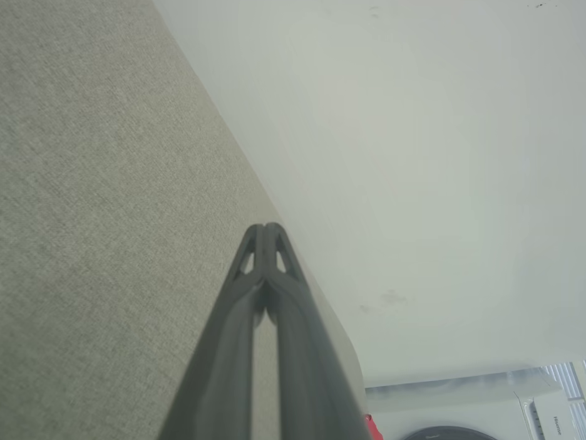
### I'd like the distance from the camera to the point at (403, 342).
41.6 inches

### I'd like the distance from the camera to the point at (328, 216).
30.2 inches

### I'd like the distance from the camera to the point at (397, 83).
22.3 inches

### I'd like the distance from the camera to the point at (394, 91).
22.6 inches

